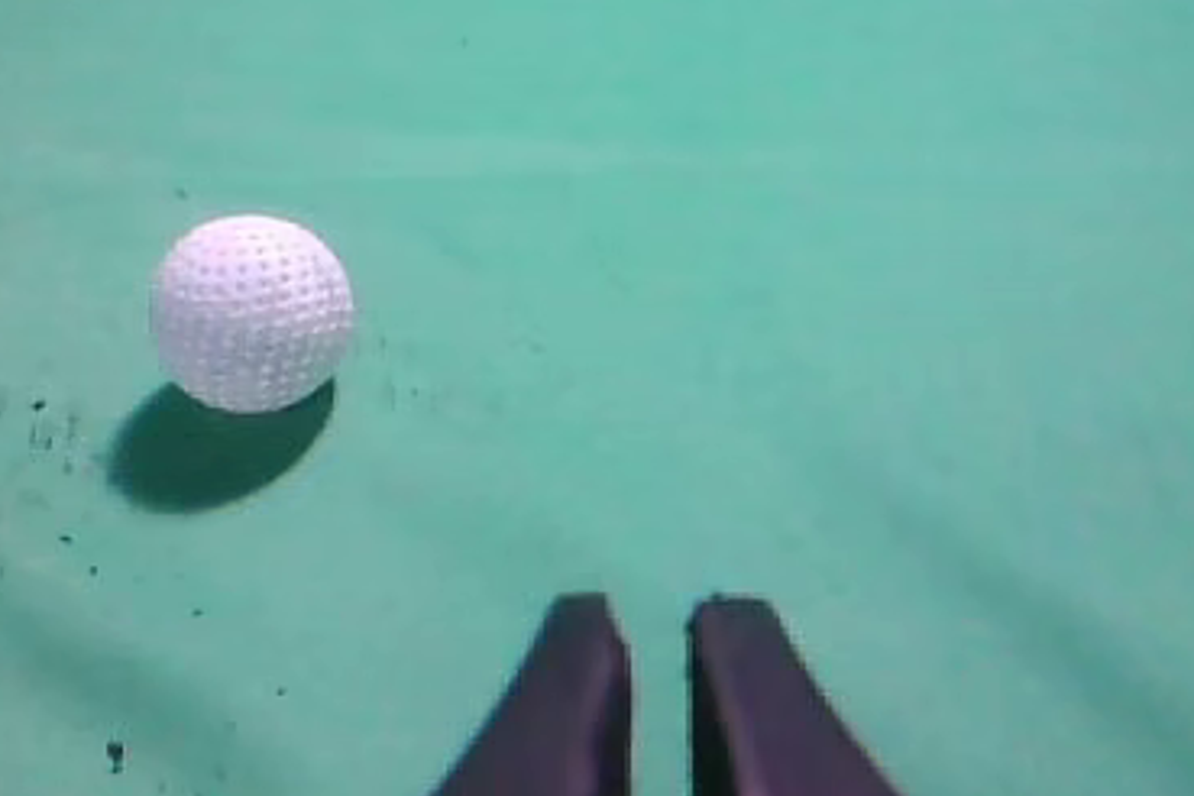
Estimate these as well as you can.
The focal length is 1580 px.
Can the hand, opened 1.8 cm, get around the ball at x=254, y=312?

no

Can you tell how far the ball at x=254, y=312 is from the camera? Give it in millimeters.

roughly 304 mm

